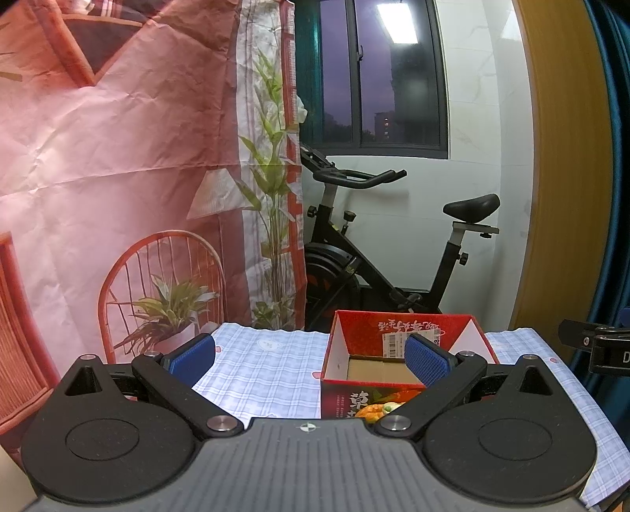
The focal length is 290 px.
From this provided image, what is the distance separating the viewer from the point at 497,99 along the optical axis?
104.6 centimetres

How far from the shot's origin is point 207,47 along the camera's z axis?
59.5 centimetres

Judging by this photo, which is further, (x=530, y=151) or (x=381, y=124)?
(x=381, y=124)

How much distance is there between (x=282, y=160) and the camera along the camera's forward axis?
1031 millimetres

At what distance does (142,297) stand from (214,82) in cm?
58.5

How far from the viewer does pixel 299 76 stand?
162.5cm

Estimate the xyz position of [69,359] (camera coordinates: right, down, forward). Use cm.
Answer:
(-45.8, 17.8, 40.1)

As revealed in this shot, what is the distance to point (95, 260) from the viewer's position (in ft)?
1.488

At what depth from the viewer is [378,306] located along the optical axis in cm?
135.4

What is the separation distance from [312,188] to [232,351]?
945mm

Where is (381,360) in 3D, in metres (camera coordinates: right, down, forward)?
(0.165, 0.215, 0.632)

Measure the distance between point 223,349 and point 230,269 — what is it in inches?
9.96

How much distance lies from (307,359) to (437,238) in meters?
1.048

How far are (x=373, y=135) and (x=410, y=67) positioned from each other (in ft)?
1.562

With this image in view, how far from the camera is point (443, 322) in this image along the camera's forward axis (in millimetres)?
580

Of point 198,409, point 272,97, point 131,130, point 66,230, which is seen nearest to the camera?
point 198,409

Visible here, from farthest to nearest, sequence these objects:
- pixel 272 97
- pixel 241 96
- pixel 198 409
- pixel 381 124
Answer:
pixel 381 124 → pixel 272 97 → pixel 241 96 → pixel 198 409

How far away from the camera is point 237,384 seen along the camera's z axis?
1.905 ft

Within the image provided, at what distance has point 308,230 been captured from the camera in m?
1.400

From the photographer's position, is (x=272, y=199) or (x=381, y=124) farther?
(x=381, y=124)

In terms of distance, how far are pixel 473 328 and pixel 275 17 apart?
1.234 metres

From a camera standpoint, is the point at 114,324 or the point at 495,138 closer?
the point at 114,324

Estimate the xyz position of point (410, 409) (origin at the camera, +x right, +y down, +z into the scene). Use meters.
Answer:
(0.025, 0.036, 0.064)
